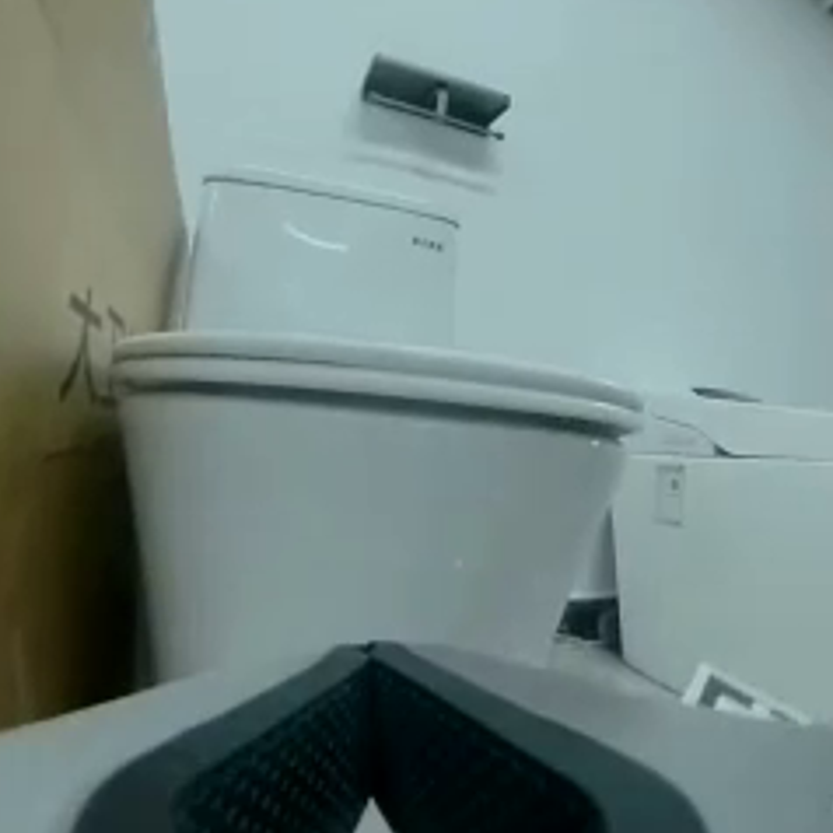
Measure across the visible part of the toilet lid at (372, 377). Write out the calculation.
Physical span: about 26.7 cm
Opposite edges: (117, 354), (637, 401)
Span in pixels = sqrt((637 - 117)^2 + (401 - 354)^2) = 522 px
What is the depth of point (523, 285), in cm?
106.0
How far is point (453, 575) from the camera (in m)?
0.242
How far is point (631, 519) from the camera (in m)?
0.904
